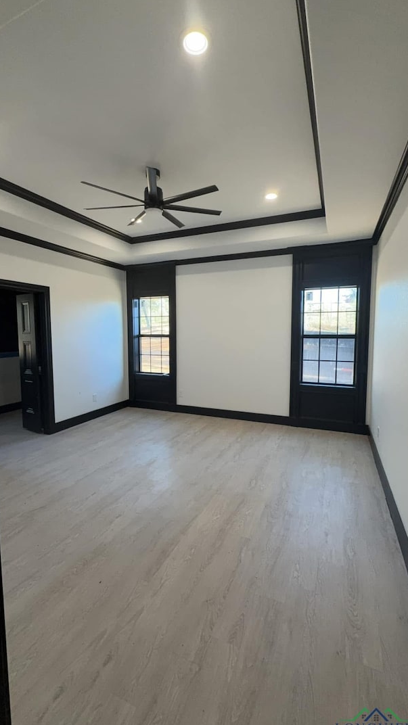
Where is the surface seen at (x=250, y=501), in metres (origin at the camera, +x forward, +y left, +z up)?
(2.81, -0.40, -1.20)

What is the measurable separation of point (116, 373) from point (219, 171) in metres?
3.93

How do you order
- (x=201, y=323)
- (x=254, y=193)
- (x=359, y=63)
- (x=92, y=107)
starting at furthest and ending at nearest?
(x=201, y=323) > (x=254, y=193) > (x=92, y=107) > (x=359, y=63)

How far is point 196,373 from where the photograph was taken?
5556 millimetres

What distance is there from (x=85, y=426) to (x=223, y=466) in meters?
2.52

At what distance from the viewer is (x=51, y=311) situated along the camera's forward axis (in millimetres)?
4524

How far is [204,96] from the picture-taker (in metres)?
1.99

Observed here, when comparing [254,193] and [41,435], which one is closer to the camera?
[254,193]

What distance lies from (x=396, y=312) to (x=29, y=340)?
180 inches

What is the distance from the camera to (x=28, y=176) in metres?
2.99

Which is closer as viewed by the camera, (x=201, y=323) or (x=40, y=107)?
(x=40, y=107)

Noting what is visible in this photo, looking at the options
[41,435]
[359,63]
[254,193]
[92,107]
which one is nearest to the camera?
[359,63]

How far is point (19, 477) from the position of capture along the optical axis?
327 cm

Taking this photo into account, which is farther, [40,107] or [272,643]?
[40,107]

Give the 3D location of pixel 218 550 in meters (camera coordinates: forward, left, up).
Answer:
(2.20, -0.10, -1.27)

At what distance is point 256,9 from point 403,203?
1743 mm

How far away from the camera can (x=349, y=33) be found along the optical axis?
4.30ft

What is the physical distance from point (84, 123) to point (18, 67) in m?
0.52

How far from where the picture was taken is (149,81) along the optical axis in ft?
6.08

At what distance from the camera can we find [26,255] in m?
4.13

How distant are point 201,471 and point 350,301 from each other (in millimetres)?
3086

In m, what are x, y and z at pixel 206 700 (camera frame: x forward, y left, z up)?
(1.34, -0.01, -1.38)

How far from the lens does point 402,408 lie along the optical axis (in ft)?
7.83
